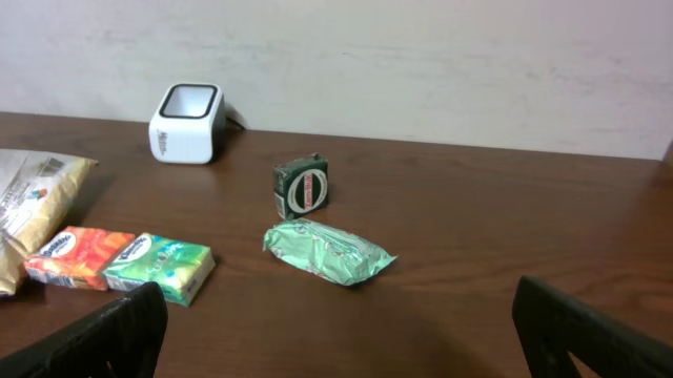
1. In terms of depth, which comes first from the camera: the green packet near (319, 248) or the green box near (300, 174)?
green packet
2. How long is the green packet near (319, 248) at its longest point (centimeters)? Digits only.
11
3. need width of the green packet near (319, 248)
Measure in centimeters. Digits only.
5
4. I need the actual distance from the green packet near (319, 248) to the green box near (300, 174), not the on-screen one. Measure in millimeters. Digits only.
95
